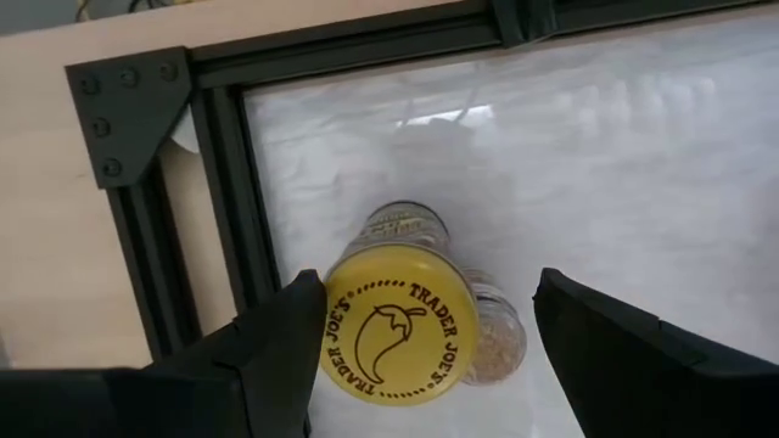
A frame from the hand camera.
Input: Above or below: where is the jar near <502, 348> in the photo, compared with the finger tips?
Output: Below.
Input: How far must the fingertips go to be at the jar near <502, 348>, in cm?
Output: About 7.3 cm.
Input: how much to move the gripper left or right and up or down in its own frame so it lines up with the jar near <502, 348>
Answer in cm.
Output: Right: 3.5 cm and down: 5.0 cm.
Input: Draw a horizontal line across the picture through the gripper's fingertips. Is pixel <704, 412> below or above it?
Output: Below.
